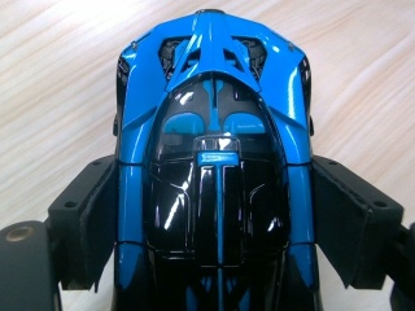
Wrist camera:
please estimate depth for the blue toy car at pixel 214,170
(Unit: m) 0.076m.
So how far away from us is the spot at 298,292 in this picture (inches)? 3.1in.
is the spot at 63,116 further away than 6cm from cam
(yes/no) Yes.
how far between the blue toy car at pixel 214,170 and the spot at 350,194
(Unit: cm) 3.4cm.
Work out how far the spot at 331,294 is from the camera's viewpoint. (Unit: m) 0.115m.
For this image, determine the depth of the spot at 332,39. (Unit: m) 0.156m.
